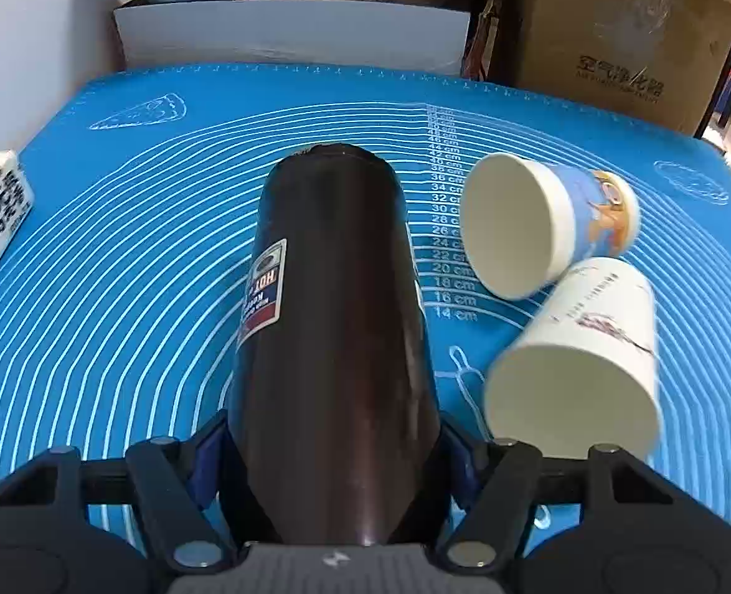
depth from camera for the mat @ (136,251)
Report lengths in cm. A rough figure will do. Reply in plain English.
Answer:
Along the camera's viewing axis, the mat @ (136,251) is 24 cm out.
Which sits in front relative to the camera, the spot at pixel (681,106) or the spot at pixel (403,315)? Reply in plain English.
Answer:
Between the spot at pixel (681,106) and the spot at pixel (403,315), the one closer to the camera is the spot at pixel (403,315).
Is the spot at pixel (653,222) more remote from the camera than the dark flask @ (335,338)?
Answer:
yes
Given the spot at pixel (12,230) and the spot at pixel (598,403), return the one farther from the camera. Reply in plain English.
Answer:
Of the spot at pixel (12,230) and the spot at pixel (598,403), the one with the larger depth is the spot at pixel (12,230).
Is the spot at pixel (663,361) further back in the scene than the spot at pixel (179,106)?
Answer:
no
